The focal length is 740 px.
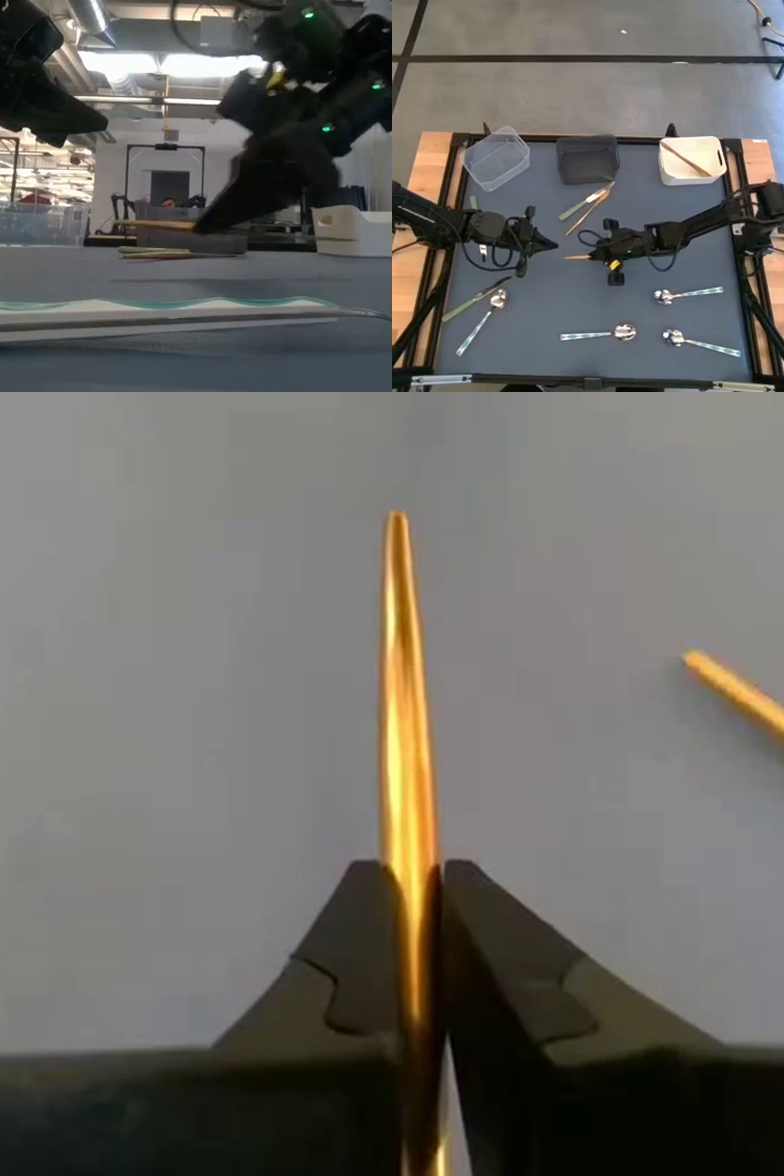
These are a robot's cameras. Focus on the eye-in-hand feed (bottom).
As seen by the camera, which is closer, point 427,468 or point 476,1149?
point 476,1149

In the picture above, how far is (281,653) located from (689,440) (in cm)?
15.4

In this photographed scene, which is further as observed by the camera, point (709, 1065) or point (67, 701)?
point (67, 701)

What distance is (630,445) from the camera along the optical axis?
0.232 meters

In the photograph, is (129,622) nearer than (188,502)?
Yes

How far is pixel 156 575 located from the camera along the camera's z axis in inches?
7.17

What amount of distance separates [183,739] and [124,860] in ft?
0.100

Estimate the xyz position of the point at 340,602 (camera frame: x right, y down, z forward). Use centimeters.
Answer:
(-1.3, -4.6, 18.6)

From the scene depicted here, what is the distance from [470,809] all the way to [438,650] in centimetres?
4.4

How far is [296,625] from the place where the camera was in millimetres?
180

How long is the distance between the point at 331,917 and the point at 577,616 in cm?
13.4

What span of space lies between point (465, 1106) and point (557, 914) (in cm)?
7.4

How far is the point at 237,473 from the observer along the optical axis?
20.4 cm

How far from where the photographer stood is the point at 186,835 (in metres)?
0.149

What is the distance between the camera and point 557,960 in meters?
0.076

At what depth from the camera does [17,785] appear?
0.149 meters

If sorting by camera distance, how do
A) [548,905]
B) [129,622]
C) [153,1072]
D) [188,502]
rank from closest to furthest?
[153,1072] → [548,905] → [129,622] → [188,502]

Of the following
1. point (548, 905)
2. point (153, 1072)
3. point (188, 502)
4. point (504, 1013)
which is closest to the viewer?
point (153, 1072)

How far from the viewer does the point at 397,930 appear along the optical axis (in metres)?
0.084

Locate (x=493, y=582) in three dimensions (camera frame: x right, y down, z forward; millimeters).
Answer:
(26, -53, 196)

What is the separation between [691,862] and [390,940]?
105mm

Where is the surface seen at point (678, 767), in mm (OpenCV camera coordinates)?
(65, -4, 175)

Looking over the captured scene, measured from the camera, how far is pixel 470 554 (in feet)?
0.656
